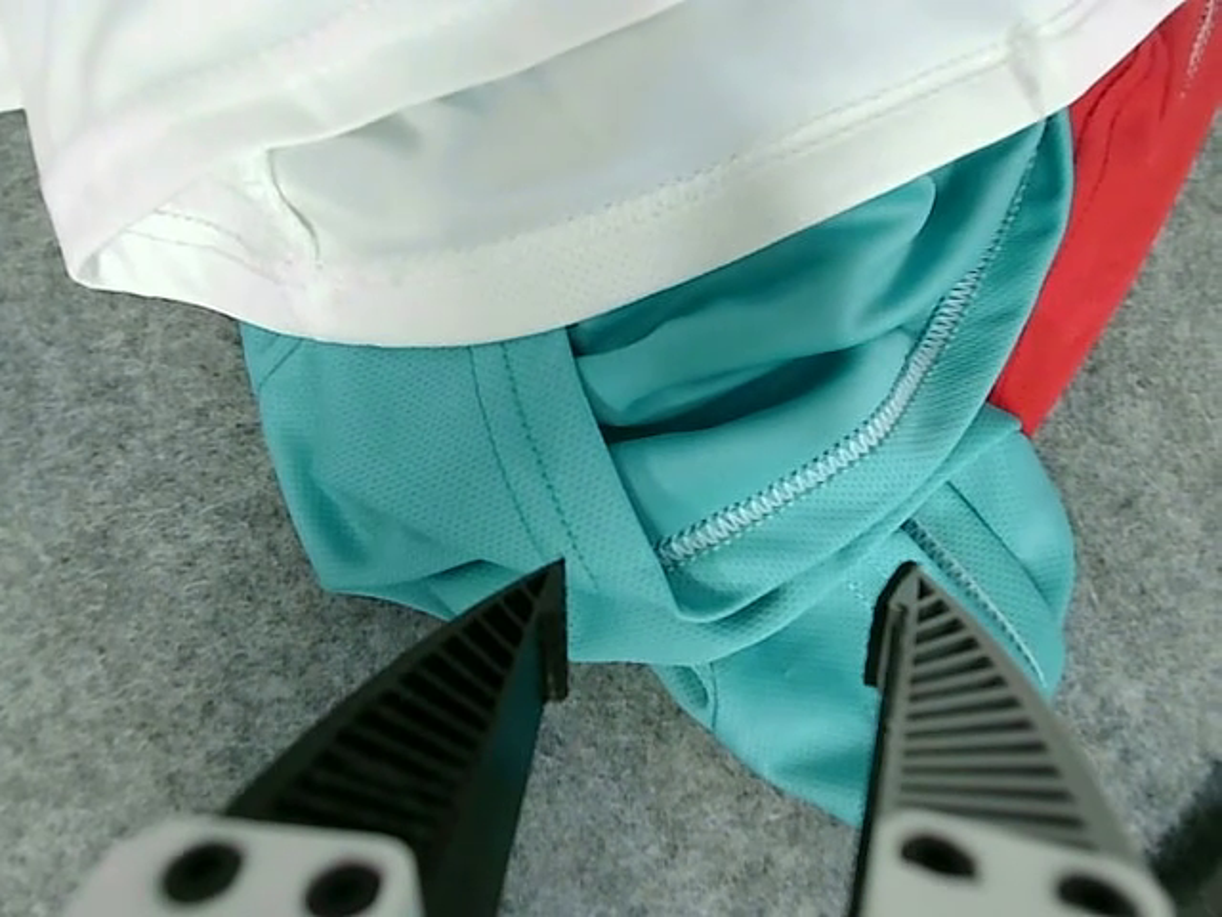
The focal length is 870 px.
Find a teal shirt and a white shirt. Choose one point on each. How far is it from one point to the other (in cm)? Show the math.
Teal shirt: at (764, 383), depth ≈ 15.5 cm
White shirt: at (575, 134), depth ≈ 13.7 cm
Difference in the image plane ≈ 5.0 cm
Depth difference = 15.5 - 13.7 = 1.8 cm
Total distance = sqrt(difference in the image plane^2 + depth difference^2) = sqrt(5.0^2 + 1.8^2) = 5.3 cm
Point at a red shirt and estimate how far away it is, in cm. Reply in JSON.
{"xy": [1127, 213], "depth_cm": 19.2}
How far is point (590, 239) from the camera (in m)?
0.139
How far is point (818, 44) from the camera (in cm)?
14.1
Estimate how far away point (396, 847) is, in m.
0.075
